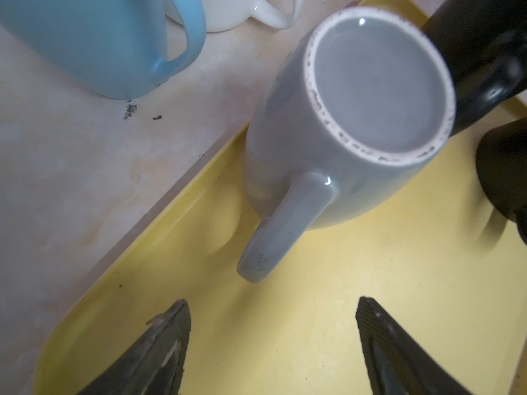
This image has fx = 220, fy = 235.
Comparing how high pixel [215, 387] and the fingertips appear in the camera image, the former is lower.
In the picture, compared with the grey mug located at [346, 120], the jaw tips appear lower.
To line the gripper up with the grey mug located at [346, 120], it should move 2.2 cm right and 7.5 cm up.
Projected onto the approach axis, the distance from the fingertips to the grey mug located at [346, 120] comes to 0.6 cm.
